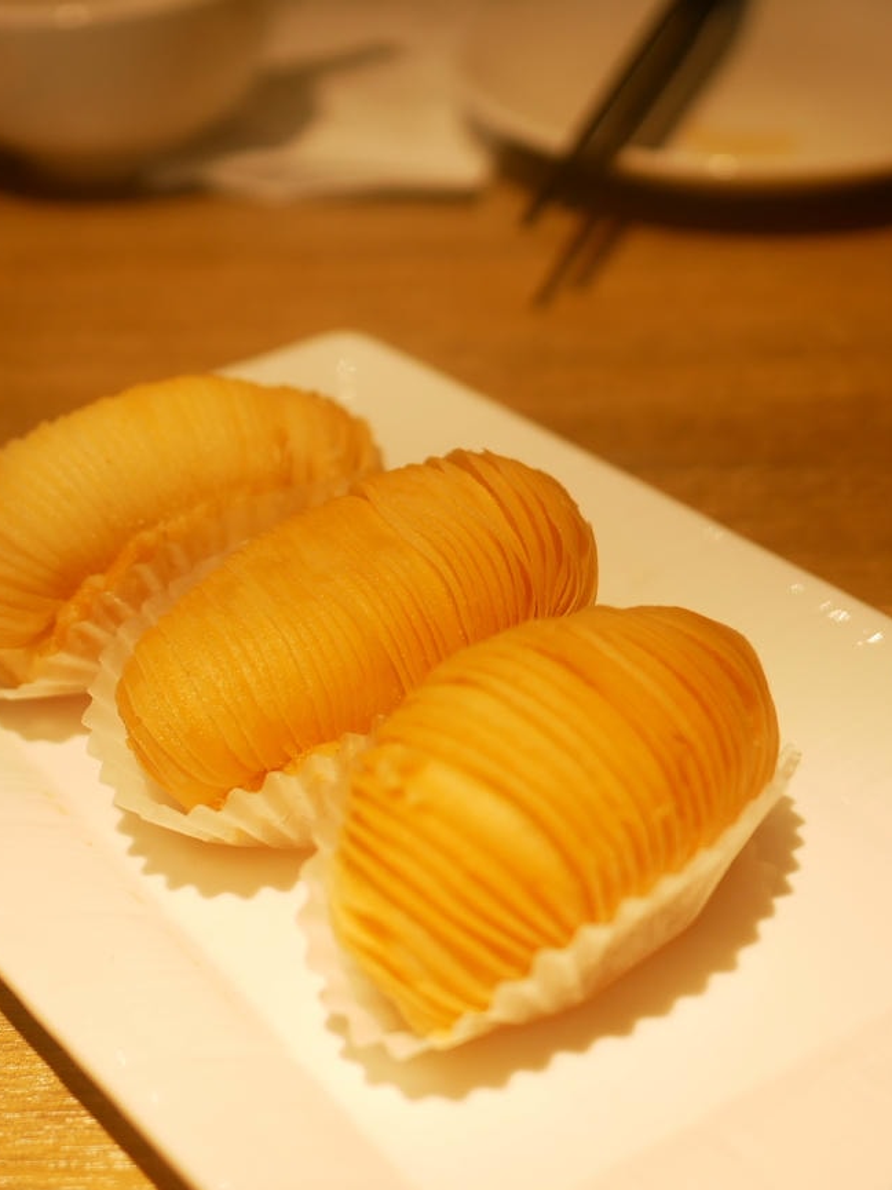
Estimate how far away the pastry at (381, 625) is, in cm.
28.9
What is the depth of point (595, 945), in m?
0.252
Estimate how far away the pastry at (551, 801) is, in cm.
25.7
